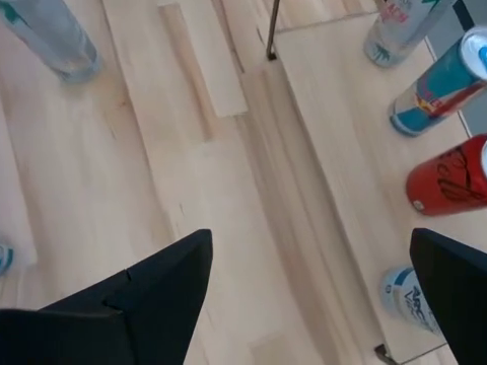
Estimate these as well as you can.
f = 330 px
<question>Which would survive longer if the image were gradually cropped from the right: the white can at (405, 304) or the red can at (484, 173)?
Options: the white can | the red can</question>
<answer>the white can</answer>
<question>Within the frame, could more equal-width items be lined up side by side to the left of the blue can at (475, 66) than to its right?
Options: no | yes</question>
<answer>yes</answer>
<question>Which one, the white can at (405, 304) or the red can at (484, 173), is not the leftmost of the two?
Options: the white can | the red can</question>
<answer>the red can</answer>
